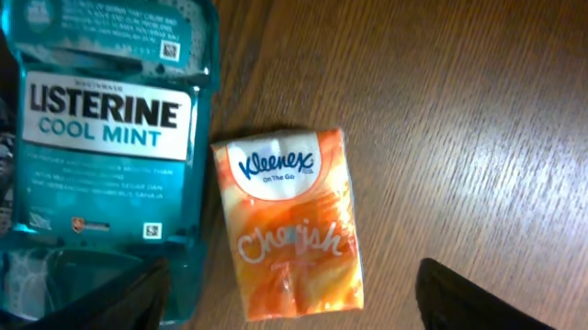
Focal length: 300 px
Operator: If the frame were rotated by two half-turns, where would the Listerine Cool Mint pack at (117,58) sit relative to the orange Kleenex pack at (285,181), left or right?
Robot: Left.
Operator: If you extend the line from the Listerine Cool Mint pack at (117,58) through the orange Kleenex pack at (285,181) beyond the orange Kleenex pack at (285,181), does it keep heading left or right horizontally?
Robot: Right.
